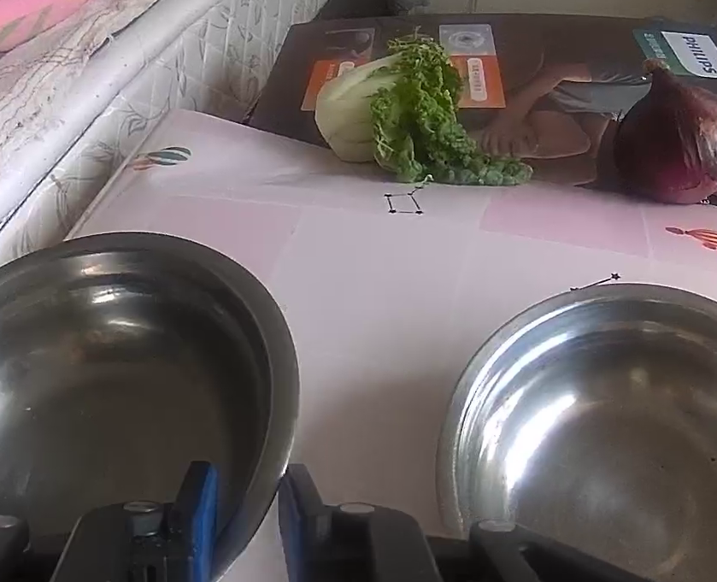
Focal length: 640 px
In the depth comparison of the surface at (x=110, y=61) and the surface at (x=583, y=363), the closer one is the surface at (x=583, y=363).
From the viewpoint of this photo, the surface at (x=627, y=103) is 53.0 cm away.
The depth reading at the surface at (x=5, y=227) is 46.7 cm.
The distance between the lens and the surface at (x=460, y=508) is 20.5 cm.
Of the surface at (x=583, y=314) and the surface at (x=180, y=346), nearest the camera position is the surface at (x=180, y=346).
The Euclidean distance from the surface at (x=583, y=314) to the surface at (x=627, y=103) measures 36.4 cm.
